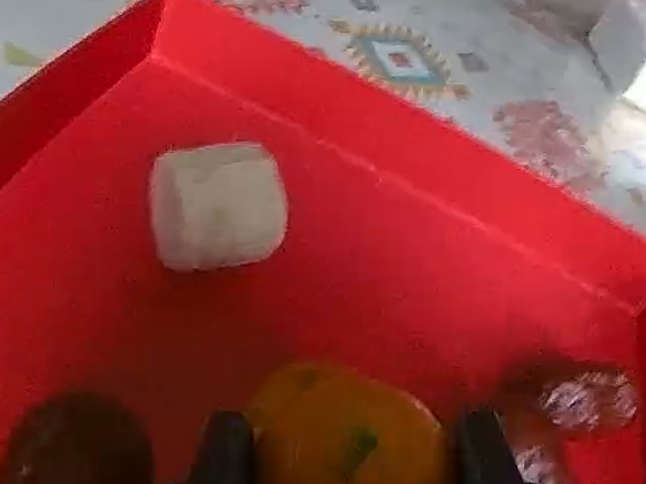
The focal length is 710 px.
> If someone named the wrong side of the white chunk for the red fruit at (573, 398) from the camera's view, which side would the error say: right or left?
left
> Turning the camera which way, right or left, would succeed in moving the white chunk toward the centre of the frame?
left
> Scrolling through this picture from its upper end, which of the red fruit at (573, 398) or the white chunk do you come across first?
the white chunk
